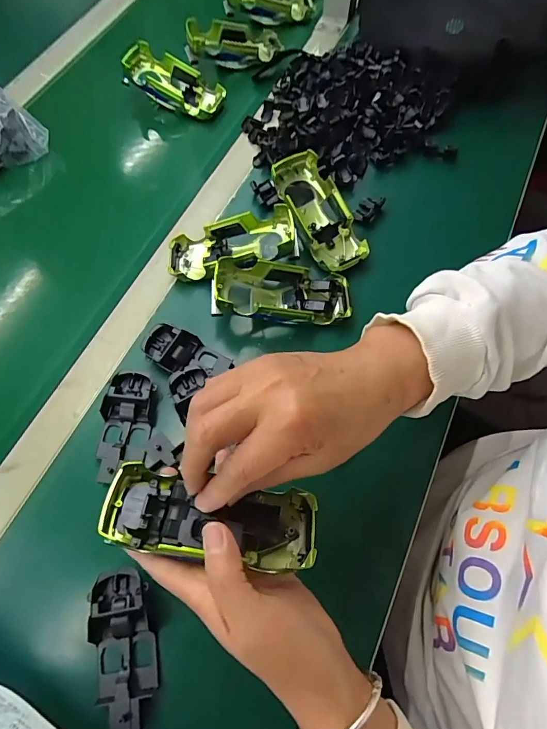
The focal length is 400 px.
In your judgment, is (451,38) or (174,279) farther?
(451,38)

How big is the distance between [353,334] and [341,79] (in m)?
0.336

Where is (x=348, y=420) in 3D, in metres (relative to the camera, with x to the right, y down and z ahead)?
(0.040, 0.031, 0.219)

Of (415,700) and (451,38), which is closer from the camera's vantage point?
(415,700)

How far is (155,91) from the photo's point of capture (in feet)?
1.788

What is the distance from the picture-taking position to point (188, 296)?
42.3 centimetres

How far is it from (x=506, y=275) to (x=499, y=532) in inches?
6.98

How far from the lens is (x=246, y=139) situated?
52.1 cm

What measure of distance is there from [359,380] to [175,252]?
0.940ft

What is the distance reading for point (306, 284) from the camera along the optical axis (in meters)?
0.409

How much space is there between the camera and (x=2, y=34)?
0.941 m

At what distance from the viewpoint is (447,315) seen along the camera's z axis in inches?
10.36

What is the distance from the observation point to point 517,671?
0.713 ft

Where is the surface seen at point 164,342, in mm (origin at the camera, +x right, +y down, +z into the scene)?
(-107, -20, 383)

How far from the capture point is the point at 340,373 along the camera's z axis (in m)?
0.233

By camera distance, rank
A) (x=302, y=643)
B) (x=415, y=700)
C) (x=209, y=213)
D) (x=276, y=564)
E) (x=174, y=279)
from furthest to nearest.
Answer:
(x=209, y=213)
(x=174, y=279)
(x=415, y=700)
(x=276, y=564)
(x=302, y=643)

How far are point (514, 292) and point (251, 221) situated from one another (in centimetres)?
25.4

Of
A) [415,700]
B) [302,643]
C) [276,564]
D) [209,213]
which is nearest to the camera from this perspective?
[302,643]

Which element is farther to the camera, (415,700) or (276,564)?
(415,700)

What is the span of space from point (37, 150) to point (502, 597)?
0.671 m

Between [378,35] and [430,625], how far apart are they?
0.731 m

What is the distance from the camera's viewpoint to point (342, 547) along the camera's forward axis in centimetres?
30.5

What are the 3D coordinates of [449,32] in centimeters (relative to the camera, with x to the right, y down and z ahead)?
(21.1, -39.9, 52.5)
